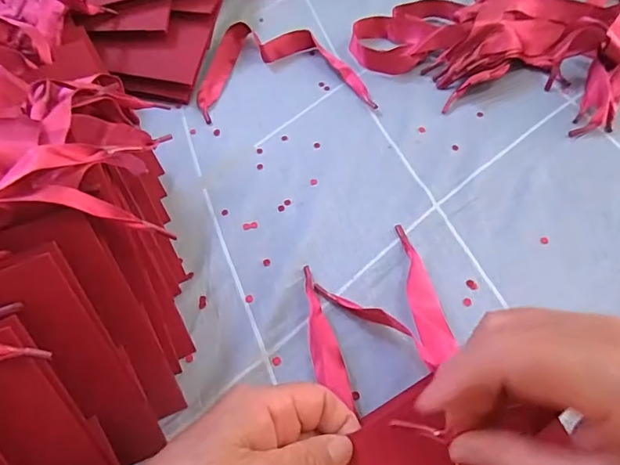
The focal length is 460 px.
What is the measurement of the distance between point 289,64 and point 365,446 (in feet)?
1.142

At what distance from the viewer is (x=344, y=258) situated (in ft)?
1.062

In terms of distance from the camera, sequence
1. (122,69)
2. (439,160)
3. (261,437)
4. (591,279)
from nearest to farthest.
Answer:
(261,437) → (591,279) → (439,160) → (122,69)

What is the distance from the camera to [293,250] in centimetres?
33.0

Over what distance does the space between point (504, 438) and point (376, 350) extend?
0.108 metres

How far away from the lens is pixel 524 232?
33.0 cm

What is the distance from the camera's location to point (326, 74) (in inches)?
16.86

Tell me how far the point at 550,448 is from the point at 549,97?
32.4cm

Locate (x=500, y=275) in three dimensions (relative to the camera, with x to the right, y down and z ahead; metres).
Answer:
(0.131, 0.030, 0.314)

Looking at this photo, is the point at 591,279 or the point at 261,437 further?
the point at 591,279

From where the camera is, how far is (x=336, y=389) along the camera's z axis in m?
0.269

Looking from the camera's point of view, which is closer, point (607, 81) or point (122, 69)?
point (607, 81)

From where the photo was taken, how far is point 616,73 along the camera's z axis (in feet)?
1.284

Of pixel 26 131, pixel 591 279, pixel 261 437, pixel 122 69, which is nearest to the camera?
pixel 261 437

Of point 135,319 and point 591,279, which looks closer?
point 135,319

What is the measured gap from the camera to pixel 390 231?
1.097 ft

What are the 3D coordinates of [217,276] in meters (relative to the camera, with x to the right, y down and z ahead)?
(-0.066, 0.031, 0.323)

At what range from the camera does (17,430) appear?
20.7cm

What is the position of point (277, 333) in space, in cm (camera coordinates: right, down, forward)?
(-2.1, 6.5, 29.6)

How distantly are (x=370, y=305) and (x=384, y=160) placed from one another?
130 millimetres

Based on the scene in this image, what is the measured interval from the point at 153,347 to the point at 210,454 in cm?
9.9

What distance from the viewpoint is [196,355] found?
0.294 metres

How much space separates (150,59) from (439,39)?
0.879 ft
